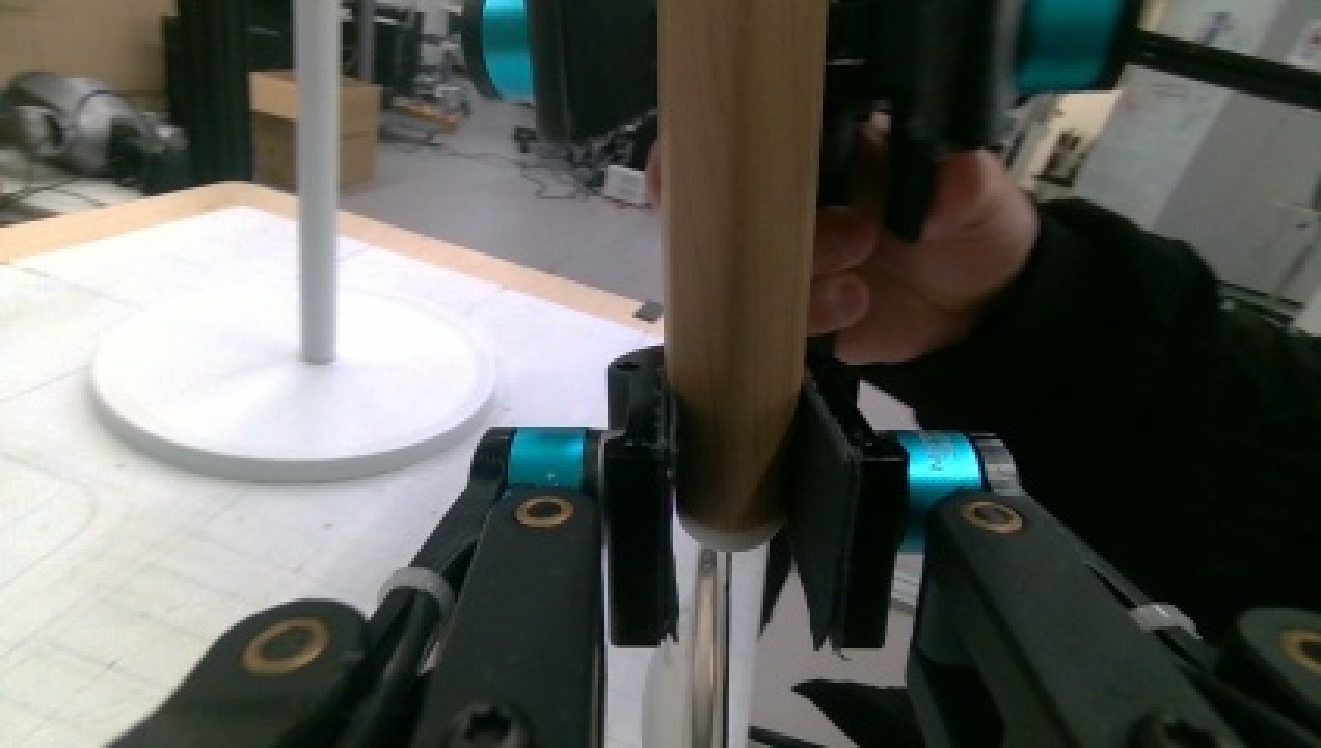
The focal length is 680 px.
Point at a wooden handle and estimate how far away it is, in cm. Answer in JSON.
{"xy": [739, 45], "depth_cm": 7.2}
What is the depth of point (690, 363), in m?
0.086
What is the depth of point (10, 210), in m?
1.780
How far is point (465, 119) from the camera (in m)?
4.148
